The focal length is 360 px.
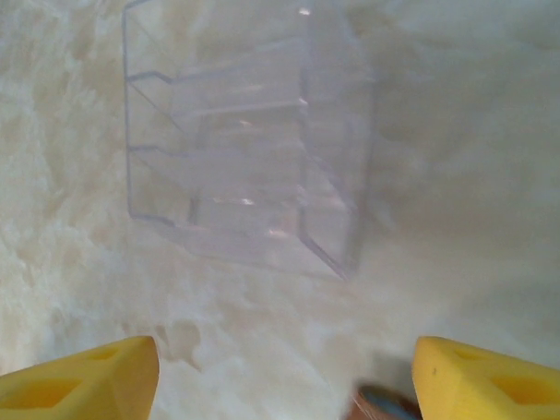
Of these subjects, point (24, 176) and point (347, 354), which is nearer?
point (347, 354)

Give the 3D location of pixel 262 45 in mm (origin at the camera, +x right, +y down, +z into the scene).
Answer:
(-10, -93, 207)

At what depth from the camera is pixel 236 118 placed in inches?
8.34

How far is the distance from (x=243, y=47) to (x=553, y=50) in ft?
0.500

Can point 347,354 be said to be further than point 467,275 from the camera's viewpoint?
Yes

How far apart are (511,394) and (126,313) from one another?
0.775 feet

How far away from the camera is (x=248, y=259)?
196mm

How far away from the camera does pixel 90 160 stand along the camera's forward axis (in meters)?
0.296

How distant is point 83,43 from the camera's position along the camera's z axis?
1.064 ft

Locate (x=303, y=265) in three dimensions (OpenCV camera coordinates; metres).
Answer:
(0.011, 0.027, 0.177)

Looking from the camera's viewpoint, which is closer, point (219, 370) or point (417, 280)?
point (417, 280)

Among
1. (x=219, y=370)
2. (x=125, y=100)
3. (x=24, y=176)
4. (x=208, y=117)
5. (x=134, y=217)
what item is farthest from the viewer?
(x=24, y=176)

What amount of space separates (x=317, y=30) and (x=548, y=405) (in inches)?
7.15

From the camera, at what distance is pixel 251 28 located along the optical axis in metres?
0.214

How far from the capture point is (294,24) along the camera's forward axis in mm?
197

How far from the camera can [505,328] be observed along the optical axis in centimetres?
12.8

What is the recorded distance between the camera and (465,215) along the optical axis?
0.140 metres

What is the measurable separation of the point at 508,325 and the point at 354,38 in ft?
0.463

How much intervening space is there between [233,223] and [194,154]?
0.184 feet

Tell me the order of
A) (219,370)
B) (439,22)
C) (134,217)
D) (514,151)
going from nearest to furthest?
(514,151), (439,22), (219,370), (134,217)

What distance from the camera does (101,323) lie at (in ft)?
0.863

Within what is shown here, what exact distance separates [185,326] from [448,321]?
5.79 inches

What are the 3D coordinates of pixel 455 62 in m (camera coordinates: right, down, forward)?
(0.072, -0.061, 0.149)
